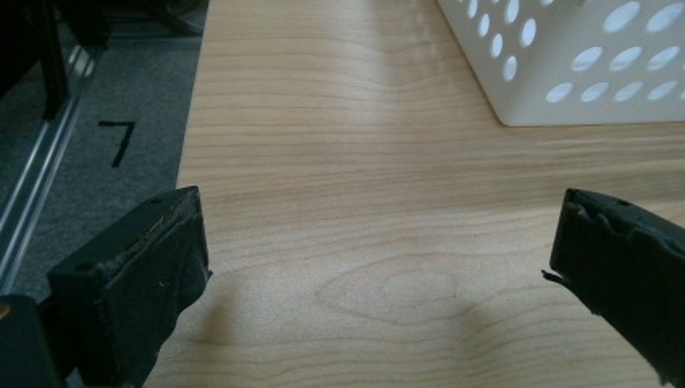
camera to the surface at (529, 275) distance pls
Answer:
11.4 centimeters.
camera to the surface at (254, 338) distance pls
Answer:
9.6 centimeters.
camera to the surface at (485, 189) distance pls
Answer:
13.2 centimeters.
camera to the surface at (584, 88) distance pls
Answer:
13.0 centimeters.
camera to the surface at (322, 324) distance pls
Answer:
10.0 centimeters.
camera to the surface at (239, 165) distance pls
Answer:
12.9 centimeters.
